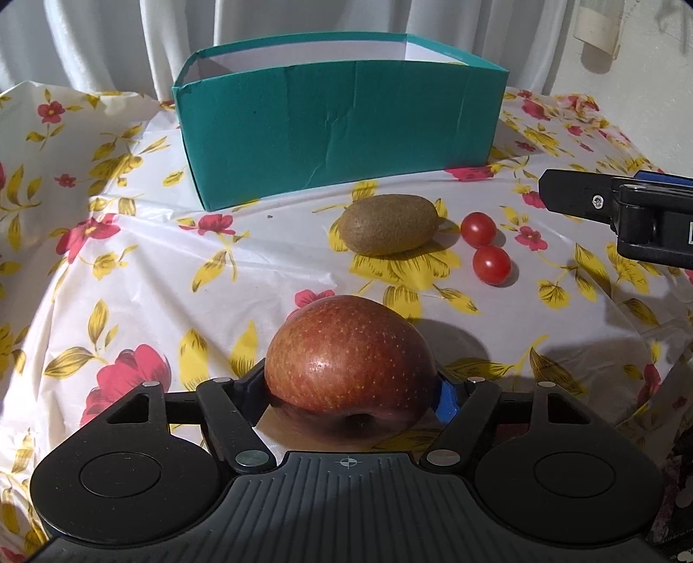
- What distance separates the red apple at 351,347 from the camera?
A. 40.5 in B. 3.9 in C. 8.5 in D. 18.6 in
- B
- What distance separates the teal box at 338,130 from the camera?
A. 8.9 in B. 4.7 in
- A
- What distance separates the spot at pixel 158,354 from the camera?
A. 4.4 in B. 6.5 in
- B
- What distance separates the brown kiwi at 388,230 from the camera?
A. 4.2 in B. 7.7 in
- B
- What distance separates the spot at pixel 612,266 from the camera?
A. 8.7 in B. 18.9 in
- A
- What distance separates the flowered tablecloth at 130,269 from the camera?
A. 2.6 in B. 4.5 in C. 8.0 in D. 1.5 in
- C
